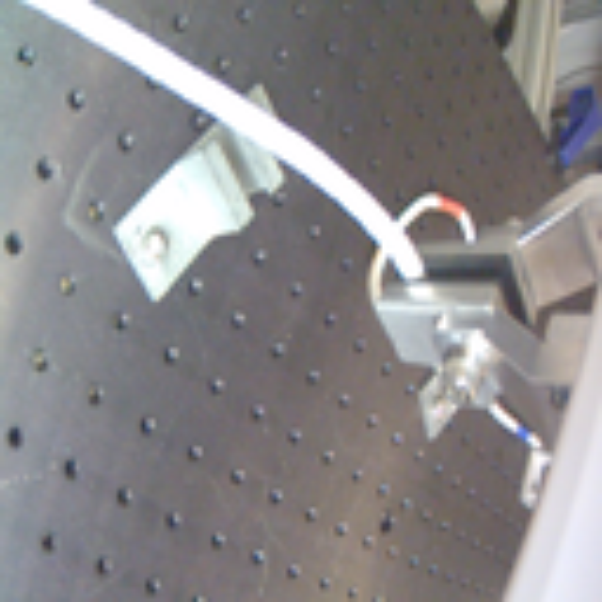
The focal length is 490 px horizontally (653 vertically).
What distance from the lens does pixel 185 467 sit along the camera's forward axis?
21.3 cm

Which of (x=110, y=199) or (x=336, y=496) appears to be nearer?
(x=110, y=199)

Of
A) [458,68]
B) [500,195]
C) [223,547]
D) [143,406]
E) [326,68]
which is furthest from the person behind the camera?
[500,195]

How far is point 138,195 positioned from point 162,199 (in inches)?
0.40

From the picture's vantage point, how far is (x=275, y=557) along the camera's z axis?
0.794 ft

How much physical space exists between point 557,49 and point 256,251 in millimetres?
756

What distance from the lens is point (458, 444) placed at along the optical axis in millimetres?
337

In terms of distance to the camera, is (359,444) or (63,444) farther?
(359,444)

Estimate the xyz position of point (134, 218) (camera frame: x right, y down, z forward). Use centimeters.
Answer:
(-6.7, -2.5, 19.5)

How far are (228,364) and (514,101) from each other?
0.32 metres

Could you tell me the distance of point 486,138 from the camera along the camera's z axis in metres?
0.36

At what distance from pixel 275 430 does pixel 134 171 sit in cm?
11.5

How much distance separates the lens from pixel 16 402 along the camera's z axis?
0.17m

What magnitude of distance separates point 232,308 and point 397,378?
11.8 centimetres

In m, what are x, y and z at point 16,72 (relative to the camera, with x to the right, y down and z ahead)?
(-0.109, -0.066, 0.165)

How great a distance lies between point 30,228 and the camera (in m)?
0.17

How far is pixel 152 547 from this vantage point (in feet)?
0.66

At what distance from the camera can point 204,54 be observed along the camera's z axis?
0.707ft

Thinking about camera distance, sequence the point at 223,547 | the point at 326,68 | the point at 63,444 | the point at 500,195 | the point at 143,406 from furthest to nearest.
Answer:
1. the point at 500,195
2. the point at 326,68
3. the point at 223,547
4. the point at 143,406
5. the point at 63,444

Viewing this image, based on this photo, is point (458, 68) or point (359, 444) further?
point (458, 68)

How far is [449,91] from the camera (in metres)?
0.33

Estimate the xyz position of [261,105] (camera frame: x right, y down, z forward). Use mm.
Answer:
(-17, -70, 230)

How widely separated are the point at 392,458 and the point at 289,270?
11.6 centimetres
